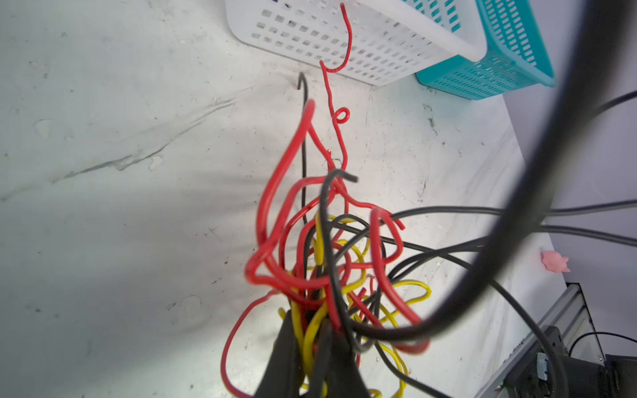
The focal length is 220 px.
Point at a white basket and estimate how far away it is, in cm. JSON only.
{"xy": [390, 51], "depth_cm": 21.1}
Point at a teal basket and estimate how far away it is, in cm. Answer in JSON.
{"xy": [514, 65], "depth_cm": 27.1}
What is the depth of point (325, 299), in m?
0.081
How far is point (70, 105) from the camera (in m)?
0.136
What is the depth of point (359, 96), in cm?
27.3
